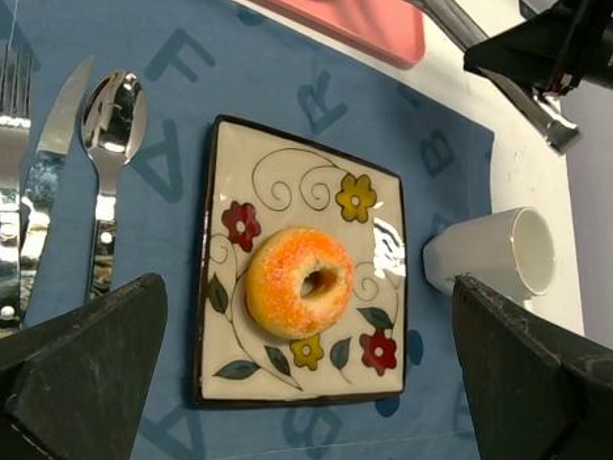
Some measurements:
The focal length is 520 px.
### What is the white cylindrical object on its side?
A cup or mug

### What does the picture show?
A robot gripper's view of a table setting with a donut-like pastry on a floral plate, cutlery and a white cup.

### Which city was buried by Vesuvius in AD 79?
Pompeii

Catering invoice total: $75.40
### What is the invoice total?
The invoice total is $75.40.

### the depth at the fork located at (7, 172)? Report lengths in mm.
305mm

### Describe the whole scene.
A square plate decorated with flowers and vines sits on a blue cloth with letters on it, holding a ring-shaped pastry with an orange topping. A fork, a knife and a spoon lie to the left, and a white cup is on its side to the right. Dark gripper fingers show at the bottom corners, and part of a pink object is at the top.

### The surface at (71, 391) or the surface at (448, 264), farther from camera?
the surface at (448, 264)

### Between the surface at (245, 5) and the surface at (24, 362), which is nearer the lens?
the surface at (24, 362)

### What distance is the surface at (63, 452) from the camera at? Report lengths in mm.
92mm

